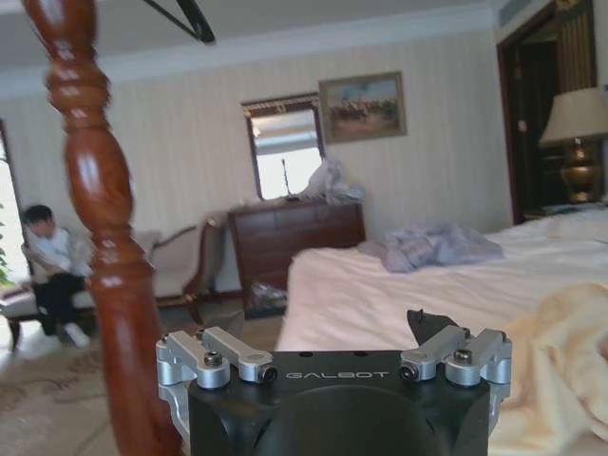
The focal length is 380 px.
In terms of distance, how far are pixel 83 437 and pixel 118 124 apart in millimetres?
2944

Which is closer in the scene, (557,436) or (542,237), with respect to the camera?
(557,436)

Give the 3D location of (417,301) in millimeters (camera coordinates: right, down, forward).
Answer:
(250, 154, 842)

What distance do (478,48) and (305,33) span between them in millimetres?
1694

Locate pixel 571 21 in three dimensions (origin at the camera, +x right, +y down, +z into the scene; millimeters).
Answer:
(1867, -1491, 2628)

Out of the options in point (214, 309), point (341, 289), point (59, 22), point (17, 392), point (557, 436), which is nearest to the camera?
point (557, 436)

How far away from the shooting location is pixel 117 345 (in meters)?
0.497

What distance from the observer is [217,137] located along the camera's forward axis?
3.678m

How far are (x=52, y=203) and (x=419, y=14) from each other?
4.059 meters

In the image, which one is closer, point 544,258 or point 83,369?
point 544,258

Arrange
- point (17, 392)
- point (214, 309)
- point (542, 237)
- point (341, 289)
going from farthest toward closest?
point (214, 309) → point (17, 392) → point (542, 237) → point (341, 289)

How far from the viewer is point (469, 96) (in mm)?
3675

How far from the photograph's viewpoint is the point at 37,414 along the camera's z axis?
1.908 m

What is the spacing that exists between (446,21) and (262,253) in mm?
2847

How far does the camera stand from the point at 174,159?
369.4cm

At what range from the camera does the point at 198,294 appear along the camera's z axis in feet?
10.165

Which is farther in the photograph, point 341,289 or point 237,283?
point 237,283

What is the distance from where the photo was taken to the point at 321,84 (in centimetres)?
363.5

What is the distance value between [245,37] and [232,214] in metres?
1.733

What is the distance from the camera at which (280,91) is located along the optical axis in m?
3.650

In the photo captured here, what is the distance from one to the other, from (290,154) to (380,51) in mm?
1328

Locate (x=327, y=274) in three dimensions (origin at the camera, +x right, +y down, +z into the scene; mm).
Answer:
(75, 146, 1337)

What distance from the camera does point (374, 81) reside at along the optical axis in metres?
3.642
